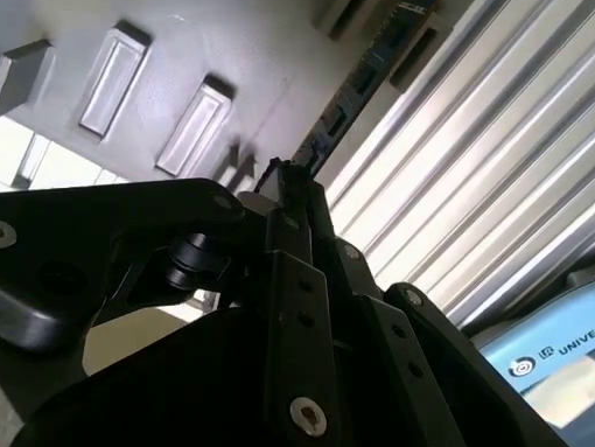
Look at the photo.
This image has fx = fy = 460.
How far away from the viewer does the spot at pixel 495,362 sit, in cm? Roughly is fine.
That's 30 centimetres.
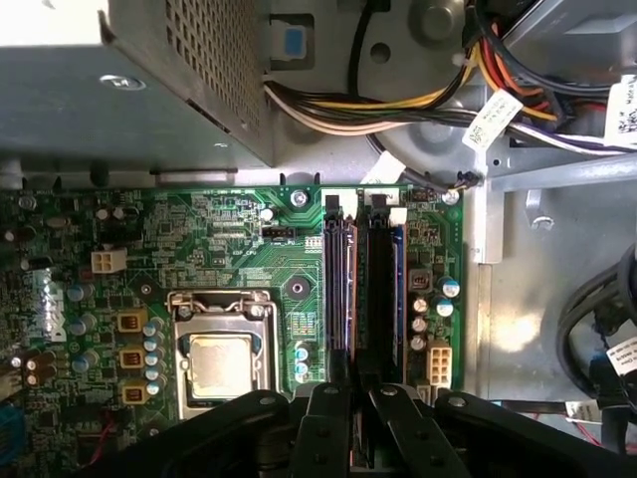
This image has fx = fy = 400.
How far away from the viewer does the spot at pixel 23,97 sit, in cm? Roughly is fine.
That's 7 centimetres.
